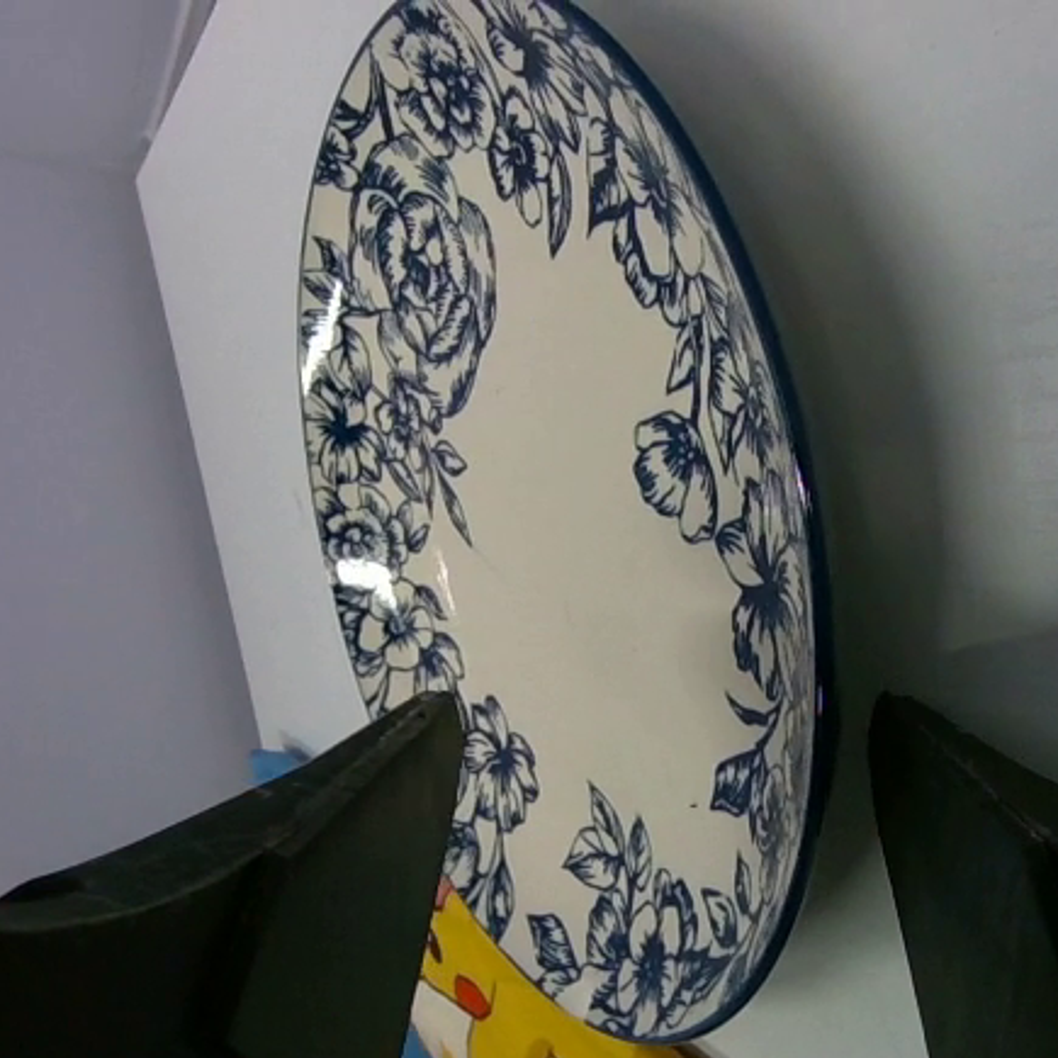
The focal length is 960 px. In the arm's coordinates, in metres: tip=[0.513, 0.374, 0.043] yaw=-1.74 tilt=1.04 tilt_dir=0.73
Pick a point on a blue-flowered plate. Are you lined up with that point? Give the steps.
Blue-flowered plate: pixel (577, 560)
Going straight down, the gripper lands at: (756, 684)
Gap right in the image ≈ -0.063 m
Gap up in the image ≈ 0.007 m
Image right, in the arm's axes = (cos(yaw), sin(yaw)) = (cos(-1.74), sin(-1.74)) = (-0.168, -0.986)
Image up, in the arm's axes = (-sin(yaw), cos(yaw)) = (0.986, -0.168)
Move = gap right × image right + gap up × image up = -0.063 × (-0.168, -0.986) + 0.007 × (0.986, -0.168) = (0.017, 0.061) m
Target = tip + move = (0.513, 0.374) + (0.017, 0.061) = (0.530, 0.435) m
Distance to move = √(0.017² + 0.061²) = 0.063 m
Lined up (within 0.02 m)? 0.063 ≥ 0.02, so no
